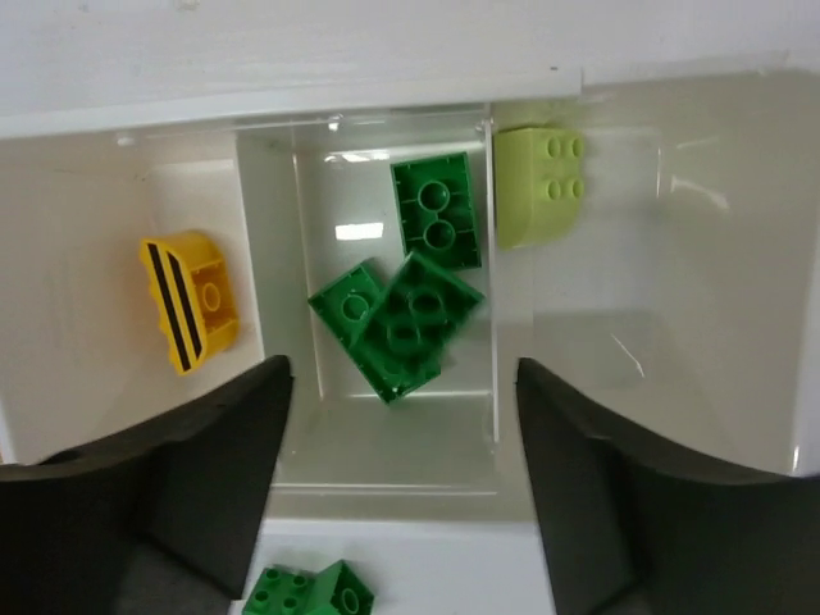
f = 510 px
### Toward which side of the frame must the white plastic tray @ <666, 322> be moved to get to the green legos? Select left or right.
A: right
B: left
B

### In the wrist camera image, does the orange-yellow brick @ <190, 299> need to be moved right or left to be at the white plastic tray @ <666, 322>?
A: left
B: right
B

### Is the green legos narrower than a width of 2 centimeters?
A: Yes
B: No
B

